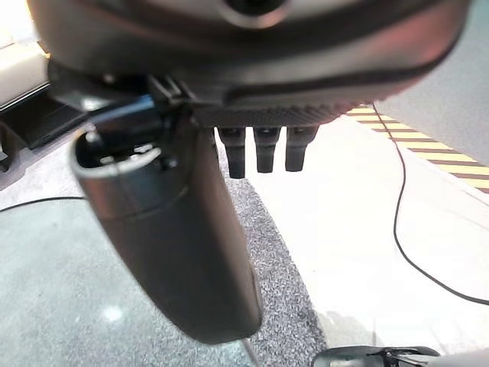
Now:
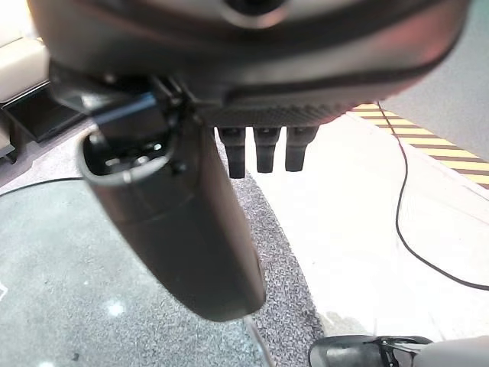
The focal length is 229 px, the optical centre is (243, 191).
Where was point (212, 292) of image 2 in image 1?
on the gripper
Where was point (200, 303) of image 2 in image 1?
on the gripper
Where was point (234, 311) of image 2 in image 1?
on the gripper
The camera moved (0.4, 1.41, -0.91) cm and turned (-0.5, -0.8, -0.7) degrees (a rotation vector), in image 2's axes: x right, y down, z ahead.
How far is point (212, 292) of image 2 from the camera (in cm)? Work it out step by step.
In image 1: it moves with the camera, so can't triangulate
Estimated depth: about 7.4 cm
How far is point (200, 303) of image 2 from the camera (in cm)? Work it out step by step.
In image 1: it moves with the camera, so can't triangulate
Estimated depth: about 7.5 cm
